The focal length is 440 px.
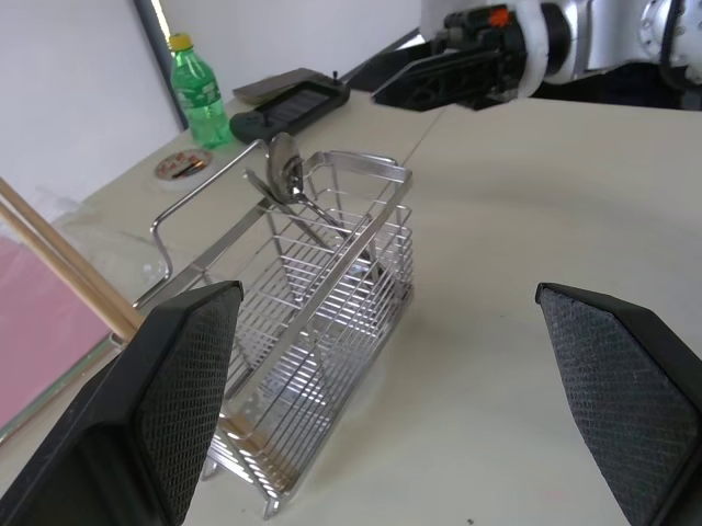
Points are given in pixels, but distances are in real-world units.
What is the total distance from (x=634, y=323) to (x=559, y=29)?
257 millimetres

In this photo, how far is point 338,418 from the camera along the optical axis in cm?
31.6

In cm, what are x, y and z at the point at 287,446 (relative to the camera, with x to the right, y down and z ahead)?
(-4.1, 12.2, 29.2)

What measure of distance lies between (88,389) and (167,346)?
0.47 inches

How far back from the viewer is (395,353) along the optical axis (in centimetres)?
35.1

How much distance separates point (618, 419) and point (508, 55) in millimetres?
246

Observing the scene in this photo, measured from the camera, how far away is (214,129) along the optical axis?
0.643 metres

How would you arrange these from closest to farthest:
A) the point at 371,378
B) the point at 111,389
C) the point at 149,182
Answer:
the point at 111,389 → the point at 371,378 → the point at 149,182

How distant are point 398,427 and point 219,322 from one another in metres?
0.250

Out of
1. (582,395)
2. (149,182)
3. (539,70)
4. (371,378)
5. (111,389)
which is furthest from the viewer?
(149,182)

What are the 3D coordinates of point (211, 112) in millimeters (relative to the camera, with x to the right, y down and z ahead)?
(-199, -221, 628)

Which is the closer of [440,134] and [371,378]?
[371,378]

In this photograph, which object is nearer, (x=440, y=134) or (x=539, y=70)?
(x=539, y=70)

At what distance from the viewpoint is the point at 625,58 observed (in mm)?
270

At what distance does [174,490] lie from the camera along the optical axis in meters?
0.068

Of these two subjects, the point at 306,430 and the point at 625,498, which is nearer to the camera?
the point at 625,498

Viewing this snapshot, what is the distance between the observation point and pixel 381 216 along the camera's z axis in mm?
267

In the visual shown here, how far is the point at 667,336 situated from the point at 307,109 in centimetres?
66.7

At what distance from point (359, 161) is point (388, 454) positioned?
204 mm

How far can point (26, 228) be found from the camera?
0.639 ft

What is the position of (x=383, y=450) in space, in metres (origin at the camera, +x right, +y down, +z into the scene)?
(0.023, 0.127, 0.297)

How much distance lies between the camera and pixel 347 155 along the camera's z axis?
0.315 metres

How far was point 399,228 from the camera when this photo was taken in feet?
1.012
